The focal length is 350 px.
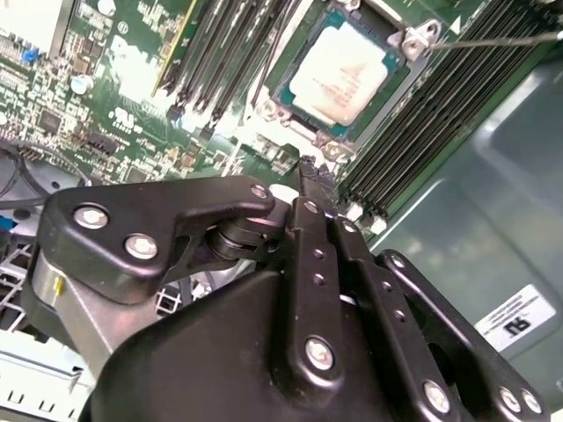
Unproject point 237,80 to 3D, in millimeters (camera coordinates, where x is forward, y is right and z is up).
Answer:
(195, -24, 72)

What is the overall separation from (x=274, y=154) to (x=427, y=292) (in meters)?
0.137

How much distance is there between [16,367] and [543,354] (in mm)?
269

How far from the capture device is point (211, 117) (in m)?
0.203

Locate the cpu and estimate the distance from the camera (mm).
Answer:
(344,76), 188 mm

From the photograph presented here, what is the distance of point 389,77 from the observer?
0.632ft

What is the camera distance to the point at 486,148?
0.203m

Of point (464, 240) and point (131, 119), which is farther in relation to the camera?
point (131, 119)

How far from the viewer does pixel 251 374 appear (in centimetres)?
6.0

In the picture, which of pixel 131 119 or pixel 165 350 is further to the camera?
pixel 131 119

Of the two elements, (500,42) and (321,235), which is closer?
(321,235)

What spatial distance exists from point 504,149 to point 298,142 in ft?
0.377

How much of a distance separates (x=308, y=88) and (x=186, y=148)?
0.275 ft

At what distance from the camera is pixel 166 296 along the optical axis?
27.0cm

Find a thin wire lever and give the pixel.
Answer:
[501, 40]

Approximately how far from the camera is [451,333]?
0.098 m

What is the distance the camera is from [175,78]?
190mm

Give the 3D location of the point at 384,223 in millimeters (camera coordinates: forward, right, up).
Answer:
(231, 69, -10)

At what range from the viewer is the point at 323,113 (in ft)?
0.657
